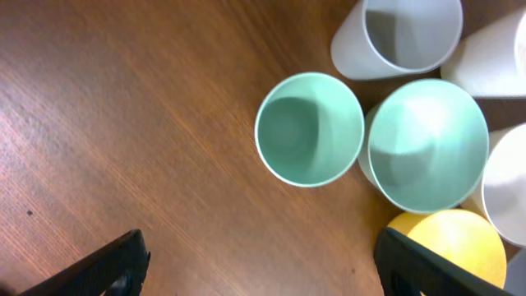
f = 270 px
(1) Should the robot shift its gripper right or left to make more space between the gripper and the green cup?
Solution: Left
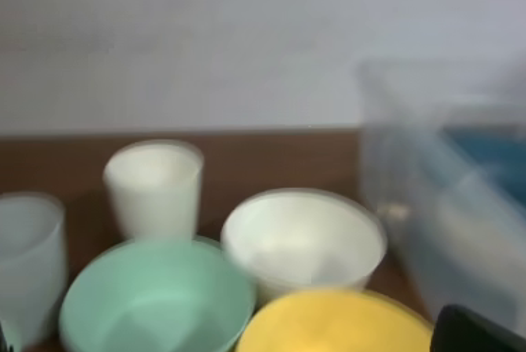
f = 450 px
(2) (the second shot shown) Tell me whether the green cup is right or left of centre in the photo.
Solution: Left
